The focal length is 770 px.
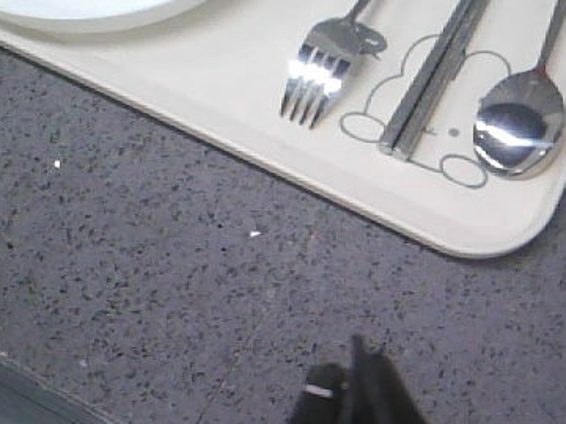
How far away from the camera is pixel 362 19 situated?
1.175 ft

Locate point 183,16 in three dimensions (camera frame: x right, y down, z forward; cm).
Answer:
(-4.5, -9.0, 36.0)

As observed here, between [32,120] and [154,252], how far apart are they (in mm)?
84

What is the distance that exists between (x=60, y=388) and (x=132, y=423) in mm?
29

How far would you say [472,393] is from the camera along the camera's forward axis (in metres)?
0.277

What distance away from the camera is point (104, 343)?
29.1cm

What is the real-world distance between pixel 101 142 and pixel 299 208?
0.089m

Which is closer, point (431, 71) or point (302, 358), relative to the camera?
point (302, 358)

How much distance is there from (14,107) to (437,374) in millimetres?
209

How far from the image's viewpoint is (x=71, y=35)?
0.355 meters

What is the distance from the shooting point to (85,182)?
1.059ft

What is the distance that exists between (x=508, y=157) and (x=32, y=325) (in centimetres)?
19.8

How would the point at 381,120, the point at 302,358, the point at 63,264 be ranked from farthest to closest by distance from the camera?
the point at 381,120
the point at 63,264
the point at 302,358

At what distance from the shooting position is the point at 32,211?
318 millimetres

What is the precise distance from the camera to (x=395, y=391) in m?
0.100

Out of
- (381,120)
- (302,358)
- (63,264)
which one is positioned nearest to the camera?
(302,358)

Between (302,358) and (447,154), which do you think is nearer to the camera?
(302,358)

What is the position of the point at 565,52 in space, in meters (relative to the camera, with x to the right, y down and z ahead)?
(0.129, -0.073, 0.346)

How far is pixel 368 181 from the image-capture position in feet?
1.040

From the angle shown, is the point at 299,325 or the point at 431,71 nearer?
the point at 299,325

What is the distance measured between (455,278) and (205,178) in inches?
4.31

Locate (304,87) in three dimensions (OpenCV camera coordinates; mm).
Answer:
(9, -55, 339)

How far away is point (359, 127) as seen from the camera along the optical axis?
1.084 feet
